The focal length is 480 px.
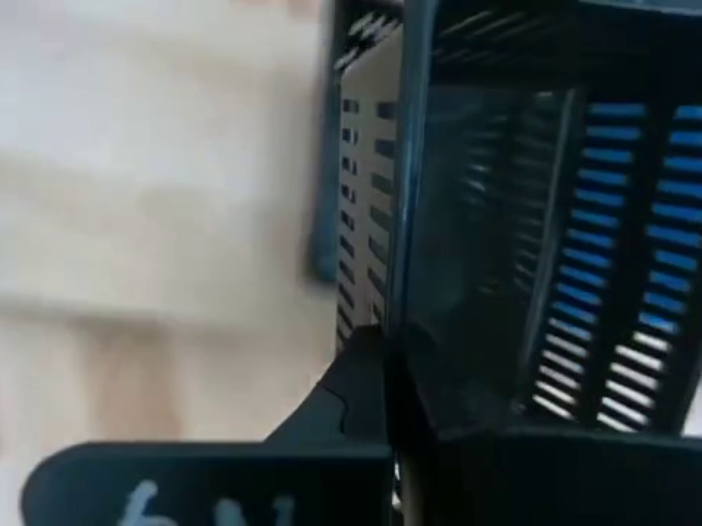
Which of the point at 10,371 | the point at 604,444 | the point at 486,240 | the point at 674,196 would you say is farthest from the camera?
the point at 10,371

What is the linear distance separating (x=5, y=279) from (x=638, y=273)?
0.876 ft

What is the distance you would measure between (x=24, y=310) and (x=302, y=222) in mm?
159

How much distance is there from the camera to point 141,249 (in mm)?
234

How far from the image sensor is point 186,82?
269 millimetres

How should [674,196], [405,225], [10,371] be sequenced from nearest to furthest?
[405,225] < [674,196] < [10,371]

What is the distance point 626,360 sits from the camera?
176mm

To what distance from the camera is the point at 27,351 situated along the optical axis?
0.799 feet

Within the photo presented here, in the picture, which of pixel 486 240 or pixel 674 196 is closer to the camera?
pixel 674 196

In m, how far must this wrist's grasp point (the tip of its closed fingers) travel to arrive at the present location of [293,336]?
0.187

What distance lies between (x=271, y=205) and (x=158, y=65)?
4.10 inches

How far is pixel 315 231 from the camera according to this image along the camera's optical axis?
0.270 m

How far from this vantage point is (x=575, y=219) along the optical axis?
191mm

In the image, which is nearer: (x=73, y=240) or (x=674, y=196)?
(x=674, y=196)

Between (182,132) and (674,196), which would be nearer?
(674,196)

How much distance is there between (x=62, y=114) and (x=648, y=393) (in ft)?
0.947

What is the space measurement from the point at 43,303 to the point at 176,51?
0.533 feet

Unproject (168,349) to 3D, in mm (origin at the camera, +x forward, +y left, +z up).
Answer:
(267, 105, -50)

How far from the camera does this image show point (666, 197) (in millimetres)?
164

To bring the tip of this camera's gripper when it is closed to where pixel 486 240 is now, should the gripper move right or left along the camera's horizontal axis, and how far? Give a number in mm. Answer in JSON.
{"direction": "right", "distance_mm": 51}

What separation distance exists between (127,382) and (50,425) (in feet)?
0.142

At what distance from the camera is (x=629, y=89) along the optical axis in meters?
0.172

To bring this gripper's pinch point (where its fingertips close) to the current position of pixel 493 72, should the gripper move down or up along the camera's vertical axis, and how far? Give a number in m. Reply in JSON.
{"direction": "up", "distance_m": 0.088}

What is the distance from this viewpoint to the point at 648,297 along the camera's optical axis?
169 millimetres

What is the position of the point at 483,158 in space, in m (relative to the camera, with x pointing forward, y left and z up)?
(0.192, -0.052, 0.042)

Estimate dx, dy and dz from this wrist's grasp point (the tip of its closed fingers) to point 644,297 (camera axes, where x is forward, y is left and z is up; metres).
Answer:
(0.060, -0.098, 0.007)

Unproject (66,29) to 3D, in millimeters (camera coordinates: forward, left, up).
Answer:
(246, 154, 126)
